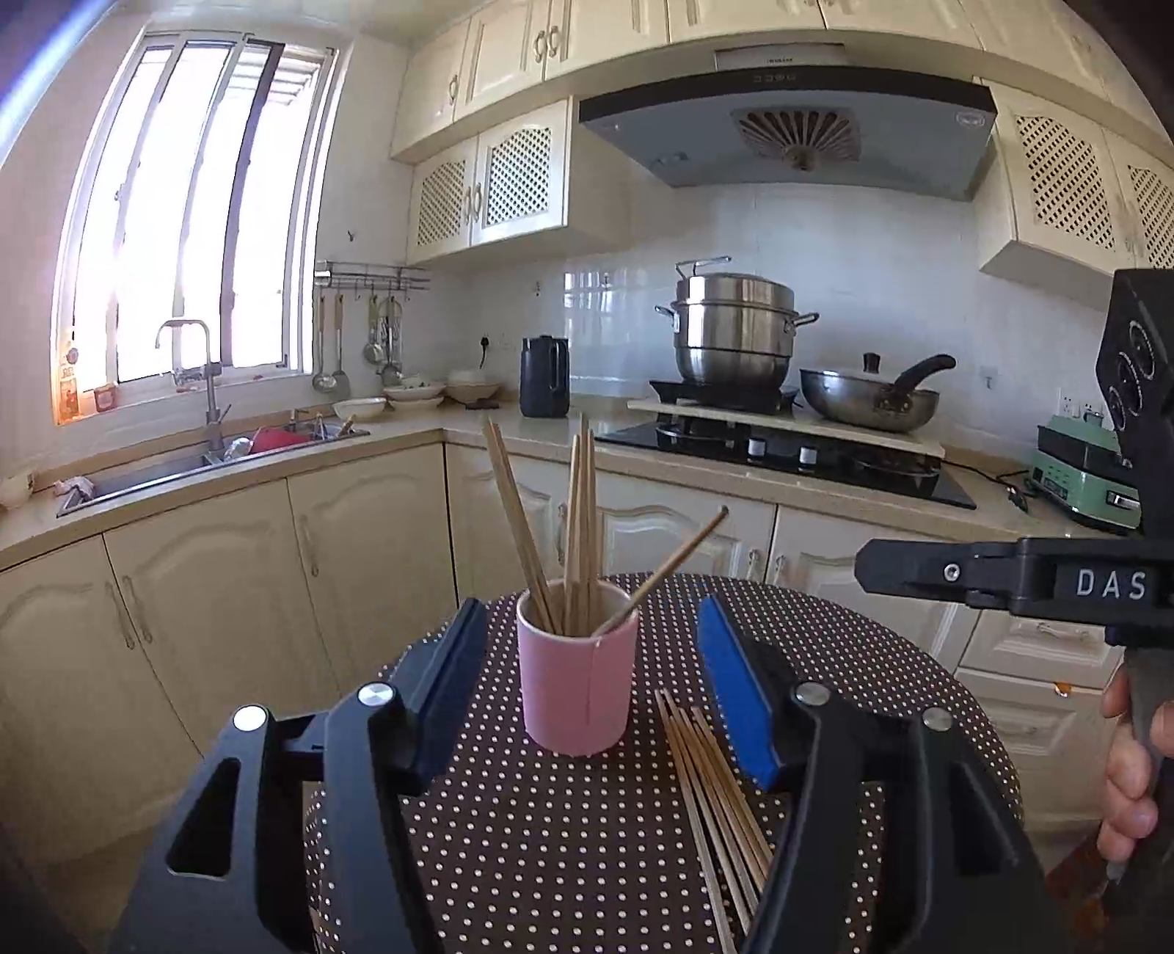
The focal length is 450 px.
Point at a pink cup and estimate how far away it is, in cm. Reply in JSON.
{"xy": [577, 687], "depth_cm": 27.0}
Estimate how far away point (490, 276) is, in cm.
164.3
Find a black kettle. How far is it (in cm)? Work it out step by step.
Location: (545, 376)
Opposite edges: (519, 376), (569, 376)
Apparent span = 569 - 519 = 50 px
Physical span ≈ 14.1 cm
Depth = focal length * physical span / apparent span = 450 * 14.1 / 50 = 126.9 cm
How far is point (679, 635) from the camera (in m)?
0.441
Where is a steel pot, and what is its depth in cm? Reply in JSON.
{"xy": [734, 331], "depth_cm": 86.0}
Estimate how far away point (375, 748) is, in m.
0.061
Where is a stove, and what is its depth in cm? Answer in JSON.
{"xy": [793, 452], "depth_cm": 80.6}
